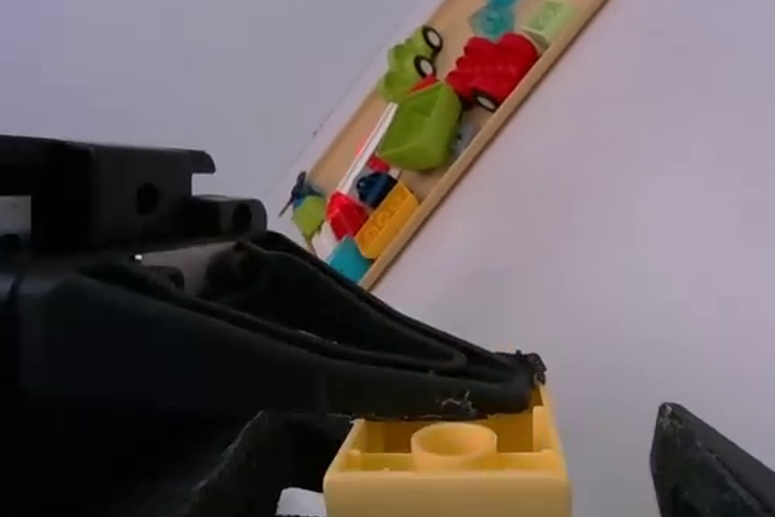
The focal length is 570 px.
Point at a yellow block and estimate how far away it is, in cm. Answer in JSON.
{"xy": [449, 511], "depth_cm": 7.2}
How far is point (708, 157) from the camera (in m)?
0.30
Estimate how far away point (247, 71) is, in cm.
70.9
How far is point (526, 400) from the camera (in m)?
0.10
